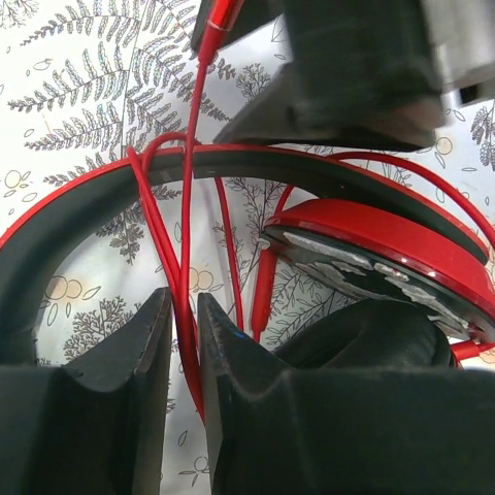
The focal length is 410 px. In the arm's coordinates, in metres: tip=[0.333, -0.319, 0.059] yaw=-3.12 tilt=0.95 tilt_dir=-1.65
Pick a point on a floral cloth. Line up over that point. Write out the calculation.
Floral cloth: at (0, 98)
Going straight down, the gripper lands at: (184, 300)
Offset right in the picture ≈ -0.079 m
Offset up in the picture ≈ 0.089 m
Picture right, in the arm's axes = (cos(yaw), sin(yaw)) = (cos(-3.12), sin(-3.12)) = (-1.000, -0.022)
Picture up, in the arm's axes = (-sin(yaw), cos(yaw)) = (0.022, -1.000)
Move = offset right × picture right + offset up × picture up = -0.079 × (-1.000, -0.022) + 0.089 × (0.022, -1.000) = (0.081, -0.087) m
New position = tip + move = (0.333, -0.319) + (0.081, -0.087) = (0.414, -0.406) m
Distance to move = √(0.081² + (-0.087)²) = 0.119 m
Lined up before the move (within 0.02 m)? 0.119 ≥ 0.02, so no
